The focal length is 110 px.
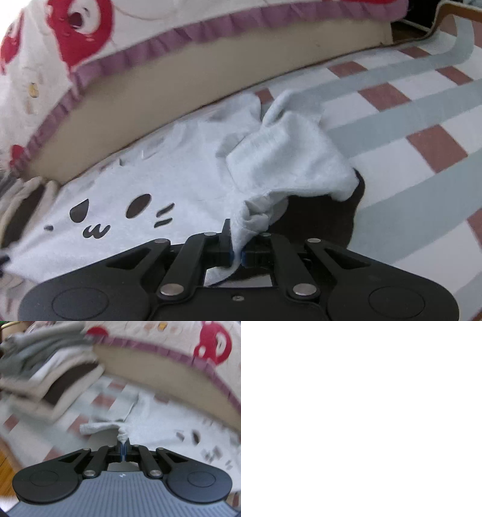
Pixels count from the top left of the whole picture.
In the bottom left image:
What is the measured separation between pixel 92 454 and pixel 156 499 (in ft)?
0.221

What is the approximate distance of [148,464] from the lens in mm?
71

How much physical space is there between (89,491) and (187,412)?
36.6 cm

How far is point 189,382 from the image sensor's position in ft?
1.204

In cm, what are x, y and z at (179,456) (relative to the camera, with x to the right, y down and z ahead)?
(4.7, 3.2, 8.0)

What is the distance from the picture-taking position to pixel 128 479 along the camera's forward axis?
0.057m

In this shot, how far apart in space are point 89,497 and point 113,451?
6.3cm

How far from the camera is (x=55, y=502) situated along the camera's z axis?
0.035 metres

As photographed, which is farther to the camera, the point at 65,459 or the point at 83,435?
the point at 83,435

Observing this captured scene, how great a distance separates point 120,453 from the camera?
0.329ft

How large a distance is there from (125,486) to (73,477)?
3.1cm

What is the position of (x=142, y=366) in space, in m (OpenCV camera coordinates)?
(0.078, -0.201, 0.401)

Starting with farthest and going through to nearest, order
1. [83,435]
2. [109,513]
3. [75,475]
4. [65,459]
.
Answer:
[83,435]
[65,459]
[75,475]
[109,513]

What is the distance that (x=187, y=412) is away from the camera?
0.324 m

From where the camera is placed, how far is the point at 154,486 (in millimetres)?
50

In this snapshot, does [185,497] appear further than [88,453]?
No

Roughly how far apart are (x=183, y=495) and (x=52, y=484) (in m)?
0.070

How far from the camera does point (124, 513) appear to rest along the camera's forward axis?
0.034m

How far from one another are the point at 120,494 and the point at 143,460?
0.037 metres

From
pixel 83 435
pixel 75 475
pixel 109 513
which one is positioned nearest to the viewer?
pixel 109 513

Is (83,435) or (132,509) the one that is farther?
(83,435)

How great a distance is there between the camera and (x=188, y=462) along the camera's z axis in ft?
0.217

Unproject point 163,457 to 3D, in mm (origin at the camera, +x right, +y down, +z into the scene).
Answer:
(33, 31, 80)
